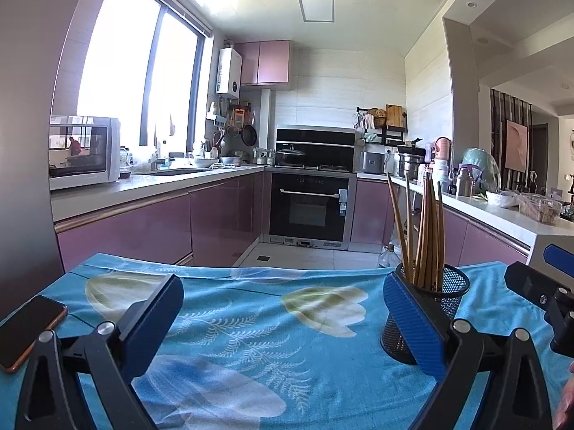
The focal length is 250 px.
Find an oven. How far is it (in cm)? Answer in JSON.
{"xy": [312, 204], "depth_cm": 245.3}
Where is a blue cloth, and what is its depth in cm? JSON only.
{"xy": [270, 365], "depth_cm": 22.0}
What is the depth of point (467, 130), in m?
1.436
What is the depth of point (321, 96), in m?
2.769
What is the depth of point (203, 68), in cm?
219.2
